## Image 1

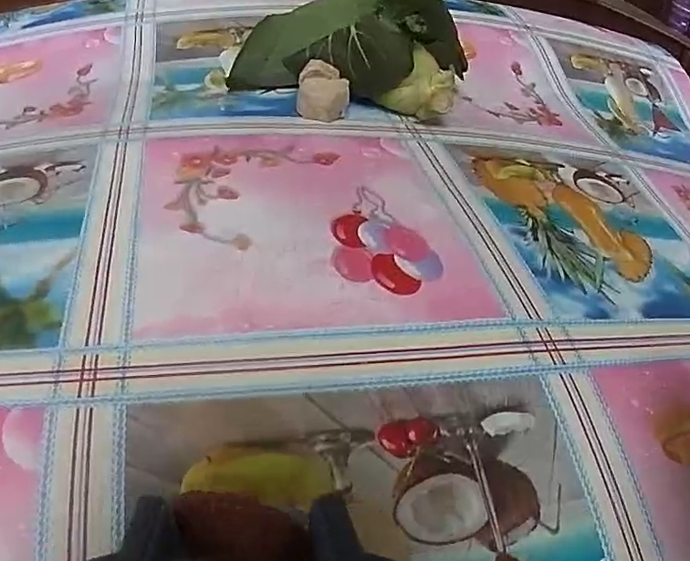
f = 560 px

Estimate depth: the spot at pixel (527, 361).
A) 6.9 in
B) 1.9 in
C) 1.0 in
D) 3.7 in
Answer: A
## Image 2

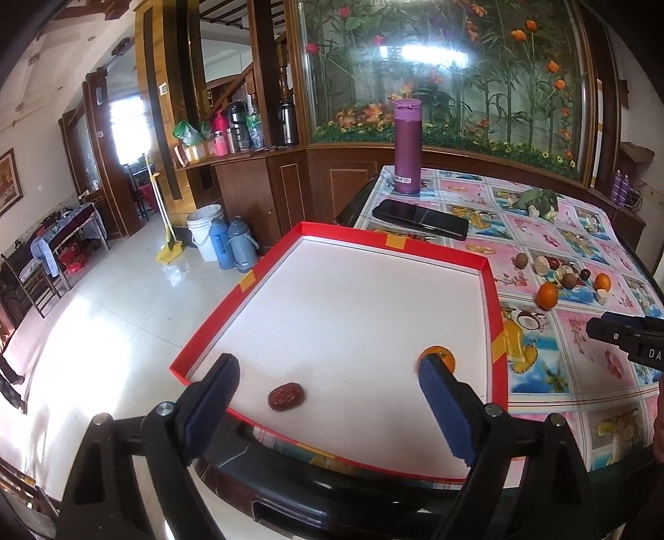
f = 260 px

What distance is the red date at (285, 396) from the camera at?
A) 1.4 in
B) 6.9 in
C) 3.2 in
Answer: B
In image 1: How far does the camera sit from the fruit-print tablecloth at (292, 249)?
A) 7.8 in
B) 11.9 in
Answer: A
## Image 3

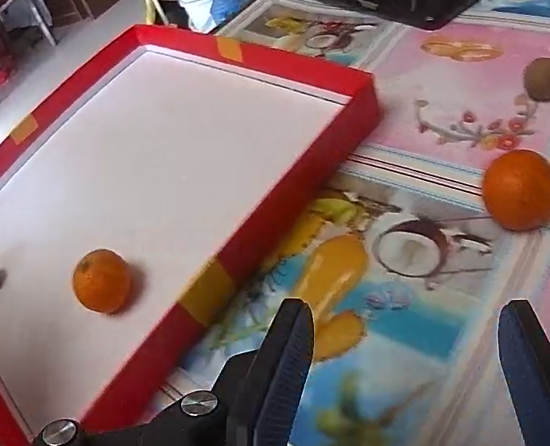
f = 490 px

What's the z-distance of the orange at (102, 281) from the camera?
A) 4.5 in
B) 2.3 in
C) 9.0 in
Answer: C
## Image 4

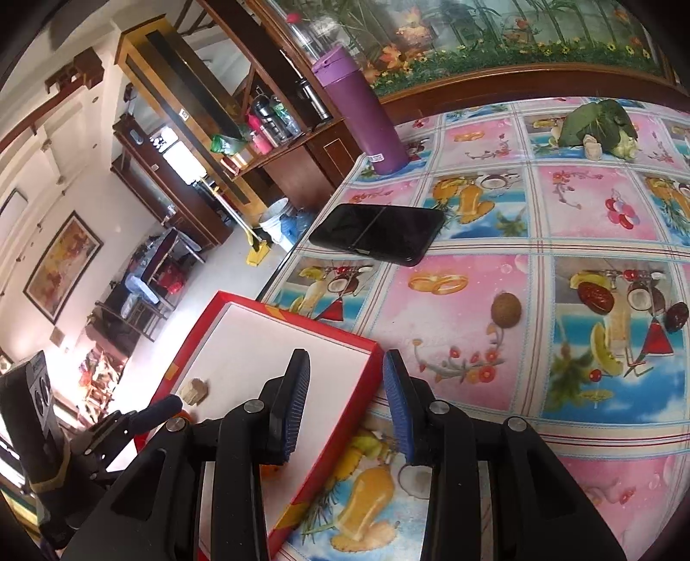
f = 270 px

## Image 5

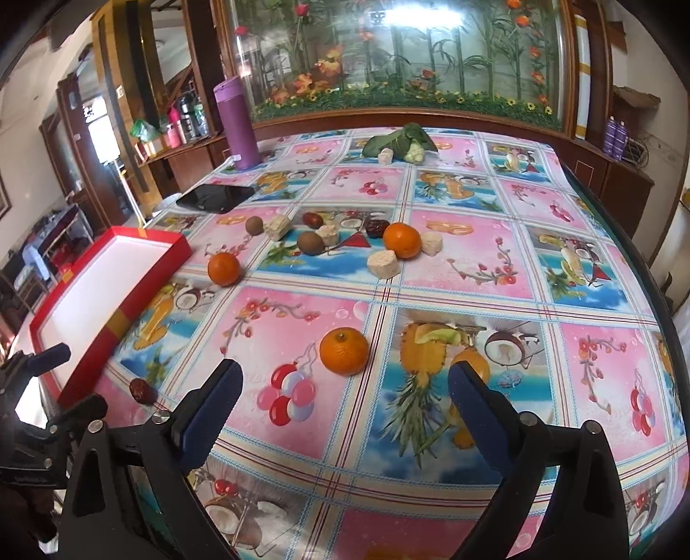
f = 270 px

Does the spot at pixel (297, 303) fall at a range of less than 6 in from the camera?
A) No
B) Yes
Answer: A
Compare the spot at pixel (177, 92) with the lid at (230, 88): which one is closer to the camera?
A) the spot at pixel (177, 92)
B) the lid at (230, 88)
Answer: B
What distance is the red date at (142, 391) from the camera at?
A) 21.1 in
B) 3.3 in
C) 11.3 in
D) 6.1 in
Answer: D
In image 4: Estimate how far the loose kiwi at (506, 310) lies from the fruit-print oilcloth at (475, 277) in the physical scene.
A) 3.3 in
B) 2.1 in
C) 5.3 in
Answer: B
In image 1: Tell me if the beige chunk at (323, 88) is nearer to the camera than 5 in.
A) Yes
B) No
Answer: B
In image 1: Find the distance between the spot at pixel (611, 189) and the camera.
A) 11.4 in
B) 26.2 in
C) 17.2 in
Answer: A
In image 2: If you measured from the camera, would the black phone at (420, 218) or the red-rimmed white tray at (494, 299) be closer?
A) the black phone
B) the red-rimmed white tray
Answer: B
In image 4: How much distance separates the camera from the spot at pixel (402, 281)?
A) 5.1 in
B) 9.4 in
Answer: B
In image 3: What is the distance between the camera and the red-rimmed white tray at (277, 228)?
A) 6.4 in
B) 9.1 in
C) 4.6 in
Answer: B
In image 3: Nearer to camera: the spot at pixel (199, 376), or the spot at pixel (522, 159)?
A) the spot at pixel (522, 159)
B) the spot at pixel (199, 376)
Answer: A
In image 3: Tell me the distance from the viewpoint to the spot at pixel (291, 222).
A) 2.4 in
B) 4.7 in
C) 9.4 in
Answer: C
